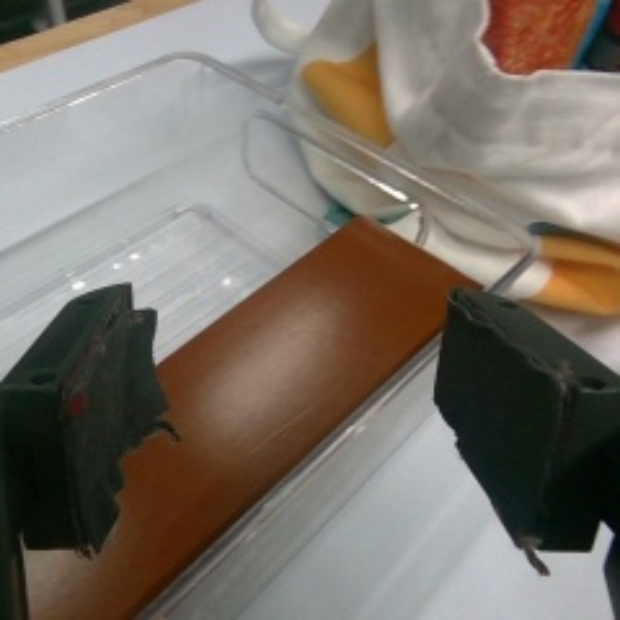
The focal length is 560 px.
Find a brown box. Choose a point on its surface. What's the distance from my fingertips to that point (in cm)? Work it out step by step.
Where the fingertips would meet: pixel (285, 347), depth ≈ 11.4 cm
Brown box: pixel (277, 388), depth ≈ 14.7 cm
Ahead = object depth − fingertip depth = 14.7 − 11.4 = 3.3 cm
Right of the fingertips ≈ 0.1 cm
Down from the fingertips ≈ 1.3 cm
Distance = √(ahead² + right² + down²) = √(3.3² + 0.1² + 1.3²) = 3.5 cm
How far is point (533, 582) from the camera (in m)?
0.17
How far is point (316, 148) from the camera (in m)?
0.29
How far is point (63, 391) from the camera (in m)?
0.07
